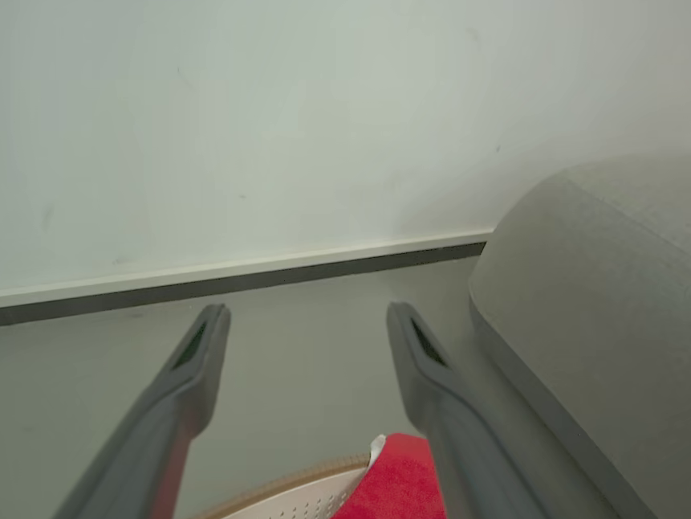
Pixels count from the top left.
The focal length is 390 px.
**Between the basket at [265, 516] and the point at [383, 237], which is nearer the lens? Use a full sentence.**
Of the two, the point at [383, 237] and the basket at [265, 516], the one nearest the camera is the basket at [265, 516].

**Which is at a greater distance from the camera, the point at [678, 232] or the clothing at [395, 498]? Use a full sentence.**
For the point at [678, 232] versus the clothing at [395, 498], the deeper object is the point at [678, 232].

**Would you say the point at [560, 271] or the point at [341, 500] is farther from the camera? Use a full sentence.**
Seen from the camera, of the point at [560, 271] and the point at [341, 500] the further one is the point at [560, 271].

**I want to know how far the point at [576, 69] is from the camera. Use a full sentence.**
Looking through the camera, the point at [576, 69] is about 733 mm away.

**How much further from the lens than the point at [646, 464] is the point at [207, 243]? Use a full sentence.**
Subtracting the depth of the point at [646, 464] from that of the point at [207, 243] gives 223 mm.

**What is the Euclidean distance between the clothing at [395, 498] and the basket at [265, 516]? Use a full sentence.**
The segment joining the clothing at [395, 498] and the basket at [265, 516] has a length of 119 mm.

